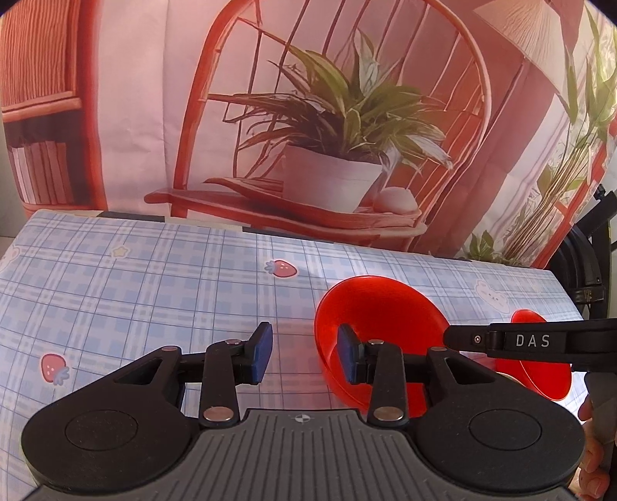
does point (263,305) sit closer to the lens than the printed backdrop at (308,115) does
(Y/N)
Y
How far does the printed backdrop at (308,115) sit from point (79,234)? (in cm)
approx. 29.7 centimeters
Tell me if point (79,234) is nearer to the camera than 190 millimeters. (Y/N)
N
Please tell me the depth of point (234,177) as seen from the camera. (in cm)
approx. 37.0 centimeters
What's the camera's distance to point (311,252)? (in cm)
approx. 31.4 centimeters
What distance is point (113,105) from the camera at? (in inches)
approx. 10.1 inches
